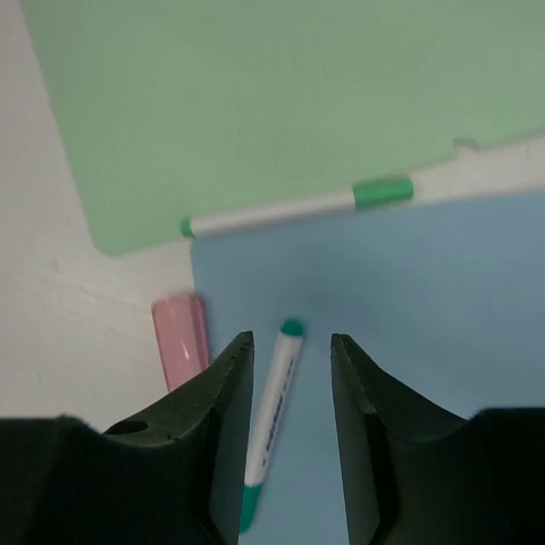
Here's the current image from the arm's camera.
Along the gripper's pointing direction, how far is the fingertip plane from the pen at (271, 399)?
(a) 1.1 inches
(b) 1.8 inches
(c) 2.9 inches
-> a
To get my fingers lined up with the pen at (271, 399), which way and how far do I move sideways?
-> Left 0.4 inches
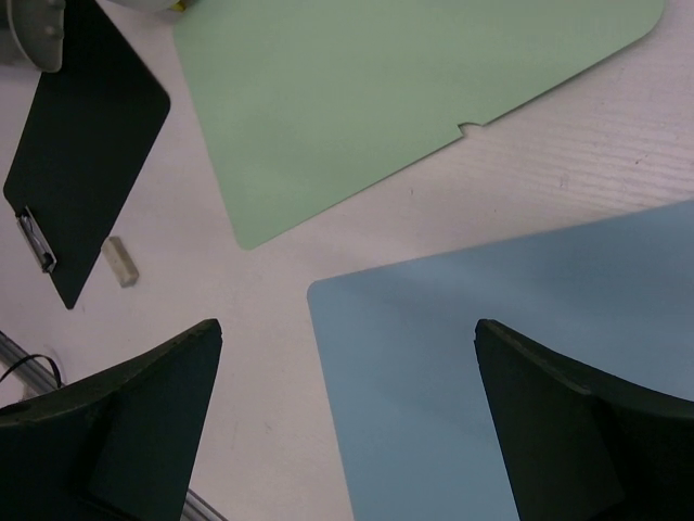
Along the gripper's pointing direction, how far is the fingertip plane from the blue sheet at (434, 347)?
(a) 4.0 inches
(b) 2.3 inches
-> b
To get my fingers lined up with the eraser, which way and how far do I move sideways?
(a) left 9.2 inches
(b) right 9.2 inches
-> a
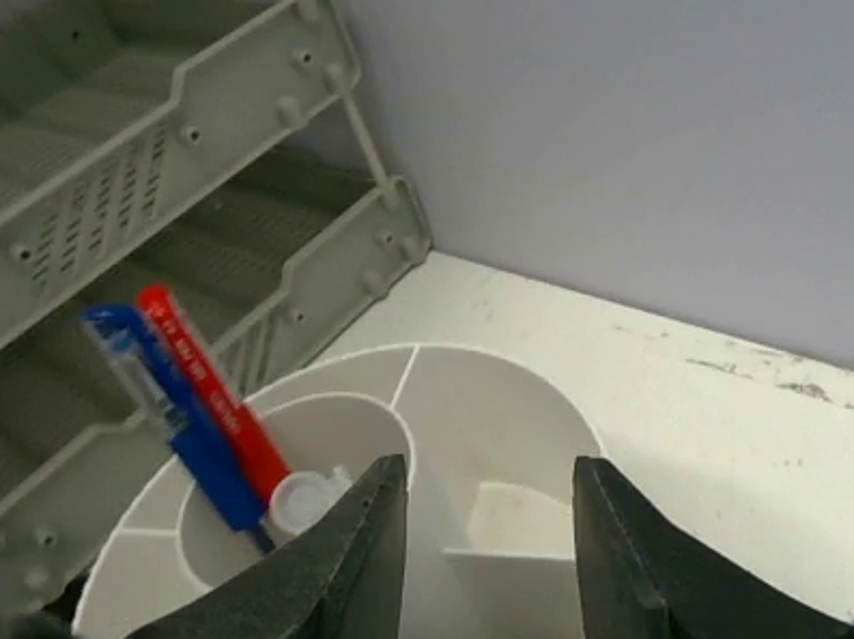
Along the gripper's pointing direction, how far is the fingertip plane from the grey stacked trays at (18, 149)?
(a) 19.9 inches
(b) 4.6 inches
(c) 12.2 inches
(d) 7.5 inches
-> c
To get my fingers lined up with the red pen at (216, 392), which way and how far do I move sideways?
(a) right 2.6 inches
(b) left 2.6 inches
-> b
